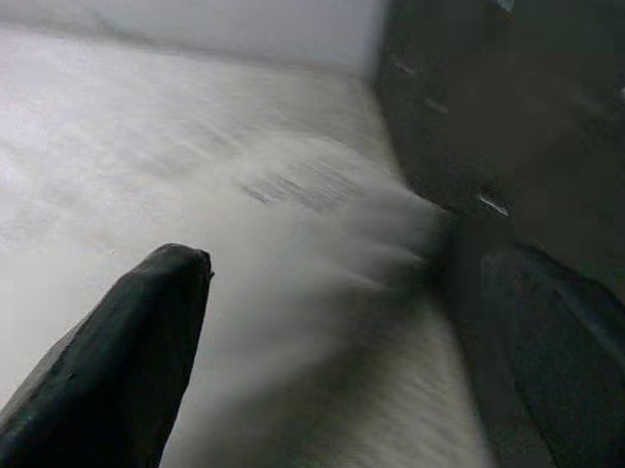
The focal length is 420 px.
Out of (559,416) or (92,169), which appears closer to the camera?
(559,416)

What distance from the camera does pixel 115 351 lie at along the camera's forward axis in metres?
0.061

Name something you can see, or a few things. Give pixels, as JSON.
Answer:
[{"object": "pillow", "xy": [273, 257]}]

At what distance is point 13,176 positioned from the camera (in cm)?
69.3

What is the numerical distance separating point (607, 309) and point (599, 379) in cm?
1.2

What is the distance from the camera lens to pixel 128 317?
66mm

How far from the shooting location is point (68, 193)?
2.244 ft

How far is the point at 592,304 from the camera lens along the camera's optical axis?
2.77 inches

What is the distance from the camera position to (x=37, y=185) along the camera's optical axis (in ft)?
2.255

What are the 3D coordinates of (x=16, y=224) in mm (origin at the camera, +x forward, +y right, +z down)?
(608, -423, -13)

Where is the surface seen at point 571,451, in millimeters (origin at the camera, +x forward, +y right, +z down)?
(71, 44, 37)

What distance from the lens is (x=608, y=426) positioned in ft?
0.205

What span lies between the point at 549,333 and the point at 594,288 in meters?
0.011

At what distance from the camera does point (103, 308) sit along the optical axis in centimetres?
6.9

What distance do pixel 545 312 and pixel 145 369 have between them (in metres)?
0.070

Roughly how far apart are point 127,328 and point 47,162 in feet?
2.678

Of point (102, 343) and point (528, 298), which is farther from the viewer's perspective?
point (528, 298)

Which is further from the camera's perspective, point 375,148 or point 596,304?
point 375,148
